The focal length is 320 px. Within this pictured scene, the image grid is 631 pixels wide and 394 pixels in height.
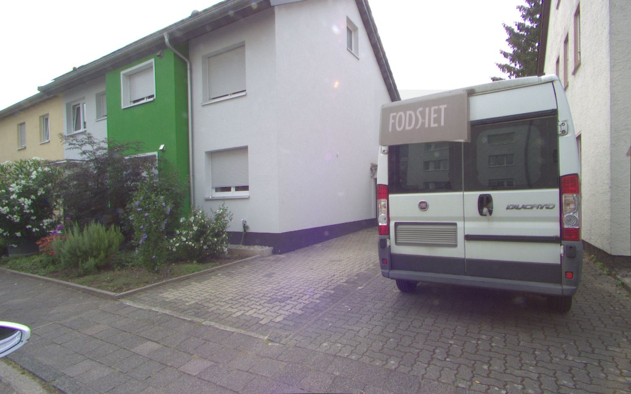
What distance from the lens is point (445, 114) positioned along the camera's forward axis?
3.66 metres

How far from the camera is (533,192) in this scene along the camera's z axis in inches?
125

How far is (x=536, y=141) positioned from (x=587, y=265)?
47.1 inches

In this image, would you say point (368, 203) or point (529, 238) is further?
point (368, 203)

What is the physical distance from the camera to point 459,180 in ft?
11.4

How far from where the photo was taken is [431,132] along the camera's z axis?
3.70 meters

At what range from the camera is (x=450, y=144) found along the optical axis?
3.57m

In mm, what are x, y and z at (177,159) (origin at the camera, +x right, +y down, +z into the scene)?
(-3933, -1209, 9203)

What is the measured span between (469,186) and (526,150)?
0.61 metres

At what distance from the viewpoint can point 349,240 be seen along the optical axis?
10.2m

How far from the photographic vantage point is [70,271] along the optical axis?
6.65m

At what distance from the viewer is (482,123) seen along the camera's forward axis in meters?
3.41

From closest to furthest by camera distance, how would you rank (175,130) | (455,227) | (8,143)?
1. (455,227)
2. (175,130)
3. (8,143)

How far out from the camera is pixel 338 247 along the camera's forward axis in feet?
29.5

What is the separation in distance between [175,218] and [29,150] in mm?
13465

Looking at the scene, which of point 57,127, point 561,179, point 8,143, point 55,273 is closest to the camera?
point 561,179

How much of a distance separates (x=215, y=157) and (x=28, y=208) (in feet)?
15.3

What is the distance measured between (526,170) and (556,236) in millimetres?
663

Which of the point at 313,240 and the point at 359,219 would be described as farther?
the point at 359,219

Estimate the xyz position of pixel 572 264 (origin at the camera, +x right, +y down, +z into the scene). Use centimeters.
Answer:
(234, 54, 295)

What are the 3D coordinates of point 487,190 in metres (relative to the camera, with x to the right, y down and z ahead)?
(1.78, -0.13, 3.35)

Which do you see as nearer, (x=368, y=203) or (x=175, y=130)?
(x=175, y=130)

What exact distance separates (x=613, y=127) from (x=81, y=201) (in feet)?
35.3
